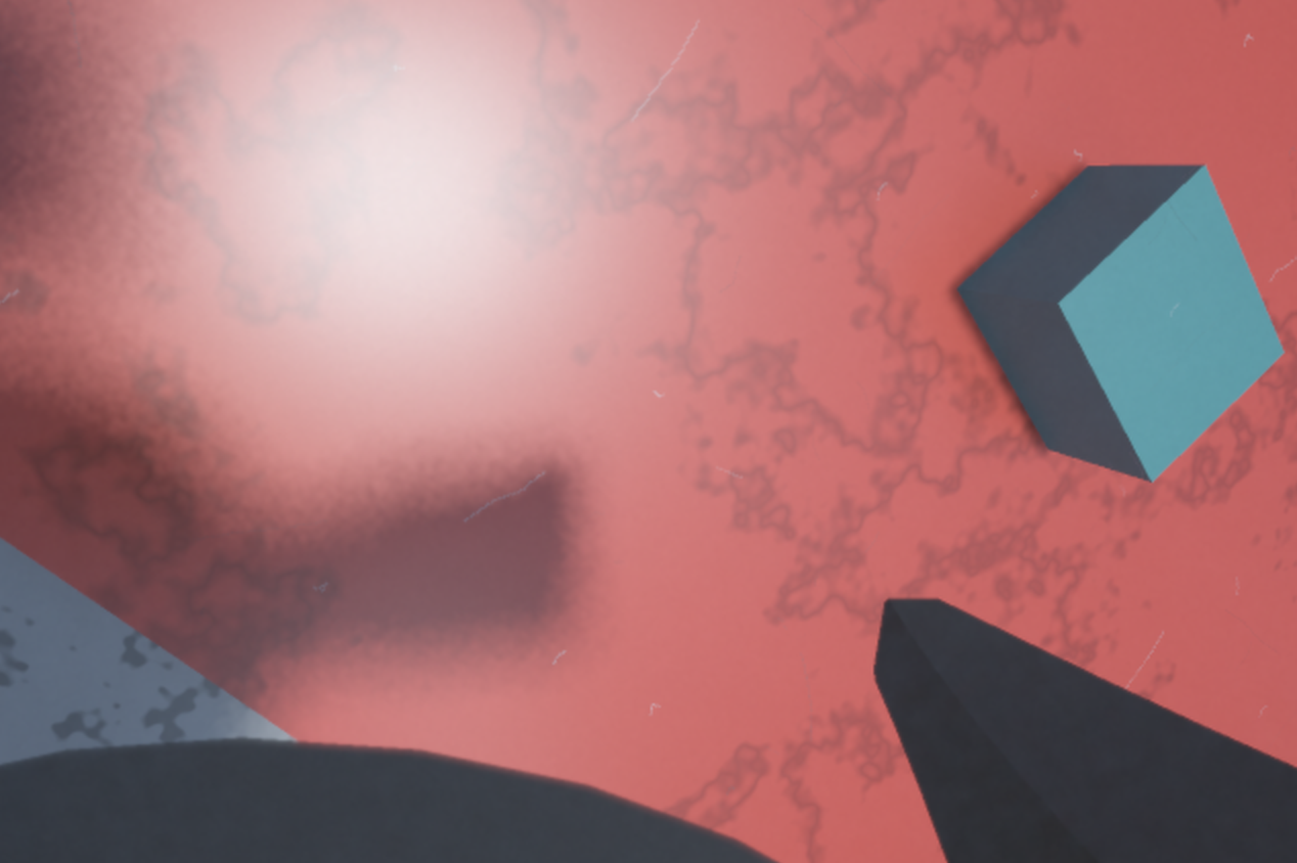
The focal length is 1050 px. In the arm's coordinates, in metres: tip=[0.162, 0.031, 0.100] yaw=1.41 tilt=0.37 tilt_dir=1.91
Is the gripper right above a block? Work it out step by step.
Block: at (1126, 315)
Where the gripper would land: (348, 488)
Error right in the image ≈ 0.116 m
Error up in the image ≈ 0.024 m
Image right, in the arm's axes = (cos(yaw), sin(yaw)) = (cos(1.41), sin(1.41)) = (0.160, 0.987)
Image up, in the arm's axes = (-sin(yaw), cos(yaw)) = (-0.987, 0.160)
Move = error right · image right + error up · image up = 0.116 · (0.160, 0.987) + 0.024 · (-0.987, 0.160) = (-0.005, 0.118) m
Target = tip + move = (0.162, 0.031) + (-0.005, 0.118) = (0.157, 0.149) m
Distance to move = √((-0.005)² + 0.118²) = 0.118 m
Lined up (within 0.02 m)? 0.118 ≥ 0.02, so no
